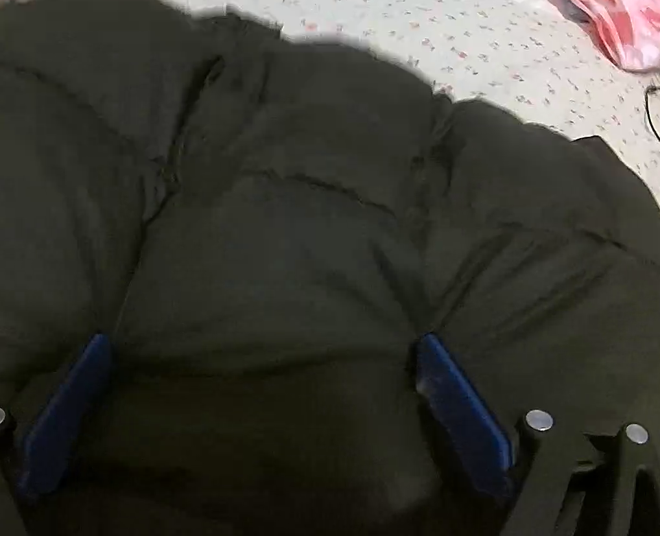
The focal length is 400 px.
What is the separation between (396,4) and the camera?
41.1cm

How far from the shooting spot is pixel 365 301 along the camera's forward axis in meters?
0.12

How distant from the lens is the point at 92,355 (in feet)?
0.30

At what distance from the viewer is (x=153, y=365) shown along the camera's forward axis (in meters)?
0.10

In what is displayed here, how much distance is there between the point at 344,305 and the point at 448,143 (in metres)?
0.09

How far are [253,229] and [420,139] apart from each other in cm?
7.9

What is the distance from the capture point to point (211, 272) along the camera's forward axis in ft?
0.36

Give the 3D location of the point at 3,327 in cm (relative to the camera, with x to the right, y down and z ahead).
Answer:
(-9.0, 2.0, 8.4)

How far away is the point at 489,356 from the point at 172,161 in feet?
0.42

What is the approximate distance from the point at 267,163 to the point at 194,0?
39.7cm

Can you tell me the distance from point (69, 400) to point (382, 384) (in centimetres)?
8.0

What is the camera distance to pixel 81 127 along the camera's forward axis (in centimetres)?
11.7

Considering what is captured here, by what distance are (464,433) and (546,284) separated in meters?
0.07

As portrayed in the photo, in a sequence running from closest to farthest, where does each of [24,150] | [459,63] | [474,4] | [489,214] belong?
1. [24,150]
2. [489,214]
3. [459,63]
4. [474,4]

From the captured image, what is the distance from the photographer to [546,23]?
453mm

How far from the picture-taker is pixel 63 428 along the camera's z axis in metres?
0.07

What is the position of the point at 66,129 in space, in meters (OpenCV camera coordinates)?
(-0.091, -0.047, 0.112)

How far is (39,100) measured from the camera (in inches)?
4.26

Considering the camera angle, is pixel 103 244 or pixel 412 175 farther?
pixel 412 175

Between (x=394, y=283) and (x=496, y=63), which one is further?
(x=496, y=63)

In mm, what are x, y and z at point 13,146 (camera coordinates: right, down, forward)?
(-104, -38, 97)

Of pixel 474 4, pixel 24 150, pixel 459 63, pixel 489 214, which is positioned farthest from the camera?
pixel 474 4

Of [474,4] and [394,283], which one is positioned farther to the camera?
[474,4]
